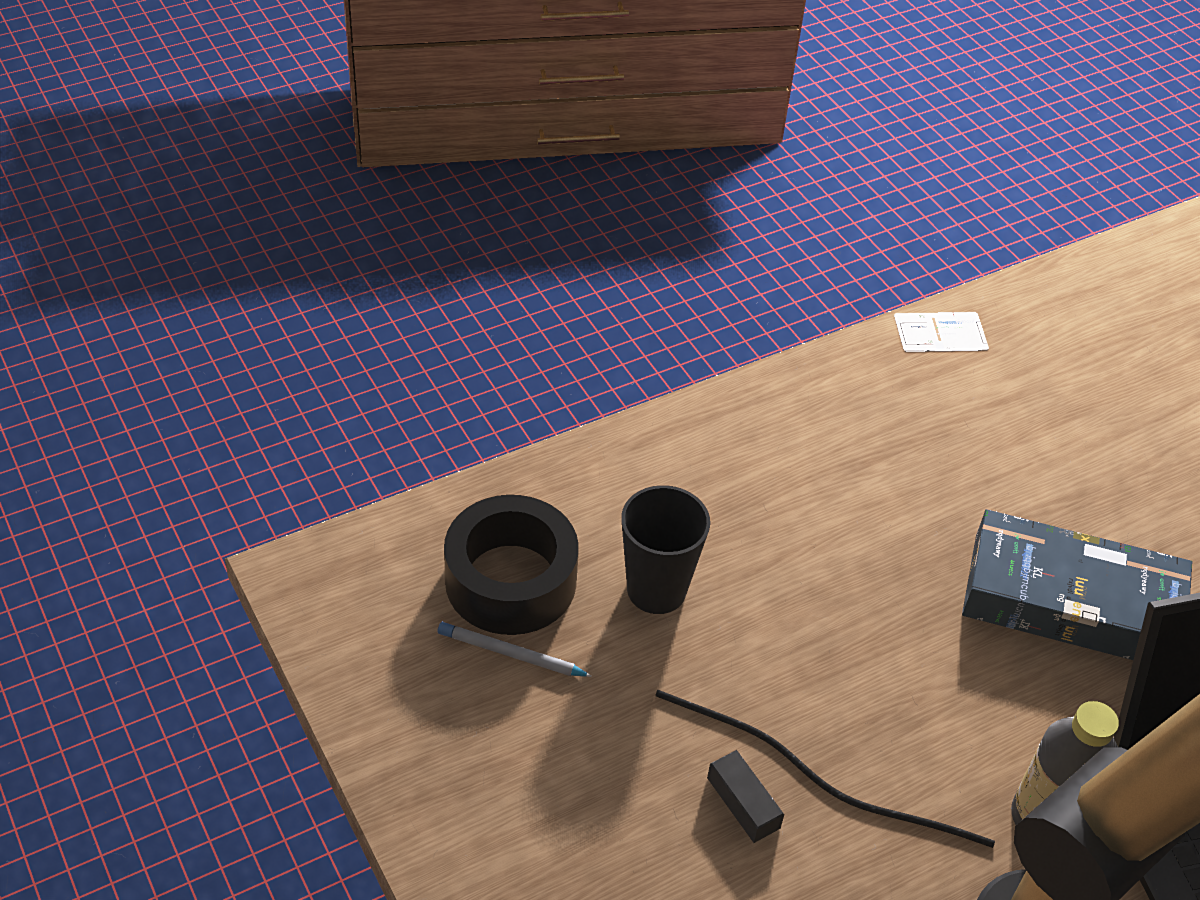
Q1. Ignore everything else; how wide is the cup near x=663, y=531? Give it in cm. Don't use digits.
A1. six centimetres

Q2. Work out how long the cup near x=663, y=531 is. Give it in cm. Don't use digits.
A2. eleven centimetres

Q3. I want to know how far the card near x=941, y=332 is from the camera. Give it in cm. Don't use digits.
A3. one hundred sixty-three centimetres

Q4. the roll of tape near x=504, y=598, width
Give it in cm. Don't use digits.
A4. eleven centimetres

